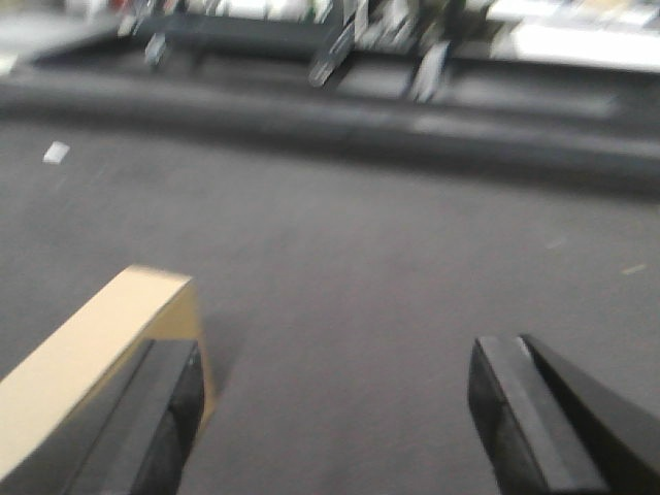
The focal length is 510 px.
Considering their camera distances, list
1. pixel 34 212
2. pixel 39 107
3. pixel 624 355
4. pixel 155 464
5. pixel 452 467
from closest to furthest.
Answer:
pixel 155 464, pixel 452 467, pixel 624 355, pixel 34 212, pixel 39 107

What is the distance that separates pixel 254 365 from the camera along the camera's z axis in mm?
530

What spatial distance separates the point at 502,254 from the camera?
701 mm

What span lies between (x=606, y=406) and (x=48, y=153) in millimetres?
1087

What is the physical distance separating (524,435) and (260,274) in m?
0.583

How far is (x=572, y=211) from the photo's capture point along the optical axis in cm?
80.1

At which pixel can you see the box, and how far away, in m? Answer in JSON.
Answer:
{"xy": [98, 356], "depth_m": 0.323}

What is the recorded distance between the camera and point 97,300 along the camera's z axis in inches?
14.63

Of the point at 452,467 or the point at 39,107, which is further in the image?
the point at 39,107

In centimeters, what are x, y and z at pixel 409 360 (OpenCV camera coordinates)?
(8.4, 13.7, 53.9)

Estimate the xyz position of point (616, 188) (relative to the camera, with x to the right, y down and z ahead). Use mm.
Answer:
(462, -69, 832)

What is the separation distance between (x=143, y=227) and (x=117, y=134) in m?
0.410

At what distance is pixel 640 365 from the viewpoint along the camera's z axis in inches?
21.11

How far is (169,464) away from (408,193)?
78.4cm

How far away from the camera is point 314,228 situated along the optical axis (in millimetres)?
754

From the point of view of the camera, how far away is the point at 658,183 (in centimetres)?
80.5

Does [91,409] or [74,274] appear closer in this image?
[91,409]

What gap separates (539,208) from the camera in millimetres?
807
